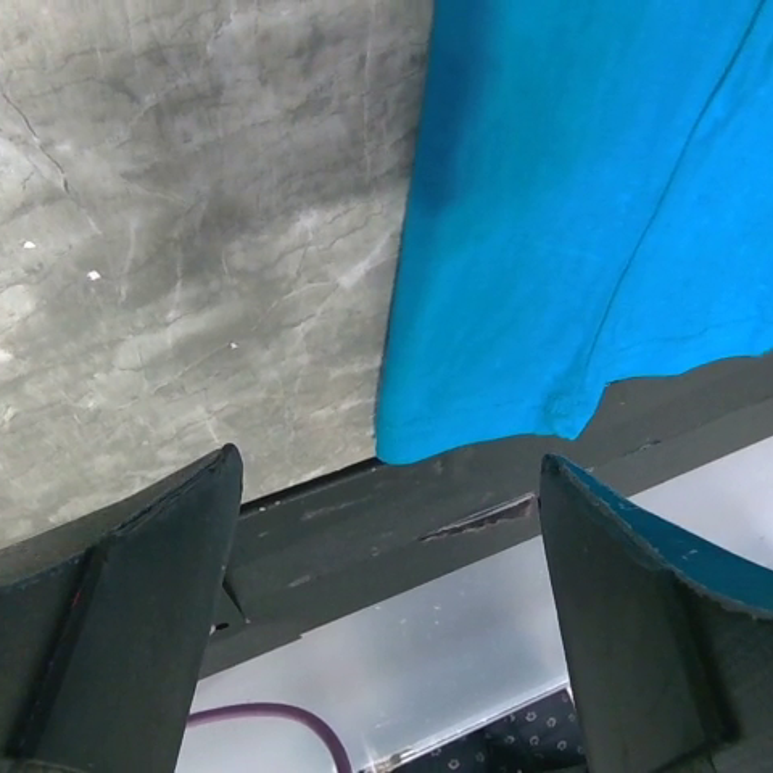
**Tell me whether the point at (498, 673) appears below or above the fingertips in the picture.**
below

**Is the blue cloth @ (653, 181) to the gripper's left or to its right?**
right

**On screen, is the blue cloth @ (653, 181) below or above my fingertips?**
above

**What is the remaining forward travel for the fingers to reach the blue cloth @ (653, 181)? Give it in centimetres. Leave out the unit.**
10.1

